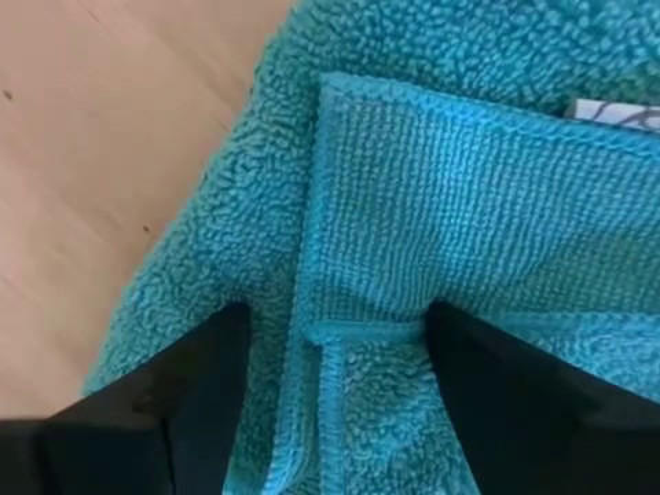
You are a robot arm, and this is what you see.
Q: Is the teal towel @ 523,54 positioned to the left or right of the gripper in this frame?
Options: left | right
A: right
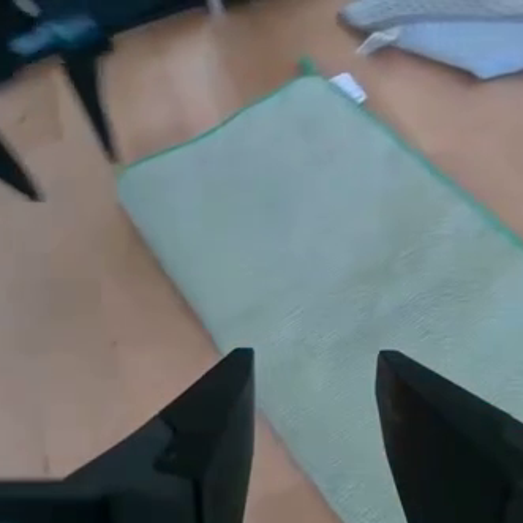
Q: Is the small white tag @ 343,79 positioned to the left or right of the gripper in this frame?
Options: left | right
A: right
